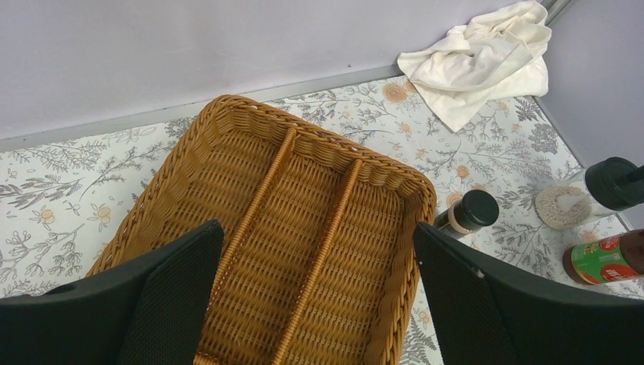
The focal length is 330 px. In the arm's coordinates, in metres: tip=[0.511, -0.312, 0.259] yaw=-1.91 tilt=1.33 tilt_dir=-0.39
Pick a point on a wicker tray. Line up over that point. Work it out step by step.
Wicker tray: at (318, 204)
Spot straight below the gripper: (281, 295)
Gap right in the image: about 0.040 m
Gap up in the image: about 0.111 m
Image right, in the arm's axes = (cos(yaw), sin(yaw)) = (cos(-1.91), sin(-1.91)) = (-0.333, -0.943)
Image up, in the arm's axes = (-sin(yaw), cos(yaw)) = (0.943, -0.333)
Move = gap right * image right + gap up * image up = 0.040 * (-0.333, -0.943) + 0.111 * (0.943, -0.333) = (0.091, -0.075) m
Goal = tip + move = (0.511, -0.312) + (0.091, -0.075) = (0.602, -0.387) m
Distance to move = sqrt(0.091^2 + (-0.075)^2) = 0.118 m
Lined up to begin with (within 0.02 m)? 0.118 >= 0.02, so no
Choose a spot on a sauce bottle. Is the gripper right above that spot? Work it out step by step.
Sauce bottle: at (602, 261)
Spot straight below the gripper: (281, 295)
Gap right in the image: about 0.394 m
Gap up in the image: about 0.041 m
Image right, in the arm's axes = (cos(yaw), sin(yaw)) = (cos(-1.91), sin(-1.91)) = (-0.333, -0.943)
Image up, in the arm's axes = (-sin(yaw), cos(yaw)) = (0.943, -0.333)
Move = gap right * image right + gap up * image up = 0.394 * (-0.333, -0.943) + 0.041 * (0.943, -0.333) = (-0.093, -0.385) m
Goal = tip + move = (0.511, -0.312) + (-0.093, -0.385) = (0.418, -0.697) m
Distance to move = sqrt((-0.093)^2 + (-0.385)^2) = 0.396 m
Lined up (within 0.02 m)? 0.396 >= 0.02, so no
